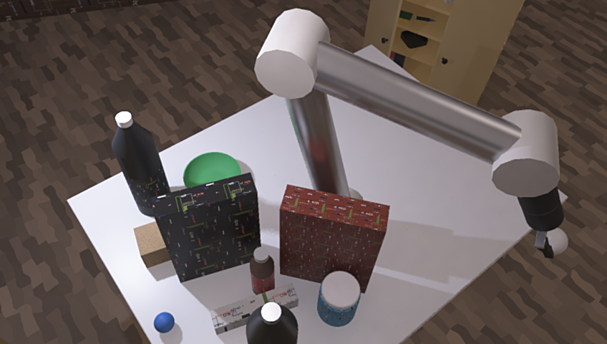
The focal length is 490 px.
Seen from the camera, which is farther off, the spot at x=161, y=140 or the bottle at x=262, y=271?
the spot at x=161, y=140
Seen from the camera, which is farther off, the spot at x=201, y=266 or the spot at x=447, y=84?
the spot at x=447, y=84
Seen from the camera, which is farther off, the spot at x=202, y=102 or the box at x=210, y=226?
the spot at x=202, y=102
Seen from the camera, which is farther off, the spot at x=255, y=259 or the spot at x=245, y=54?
the spot at x=245, y=54
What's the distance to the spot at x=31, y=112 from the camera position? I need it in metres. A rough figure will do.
around 2.5 m
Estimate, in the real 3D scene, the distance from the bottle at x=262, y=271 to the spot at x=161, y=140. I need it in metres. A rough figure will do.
around 1.6 m
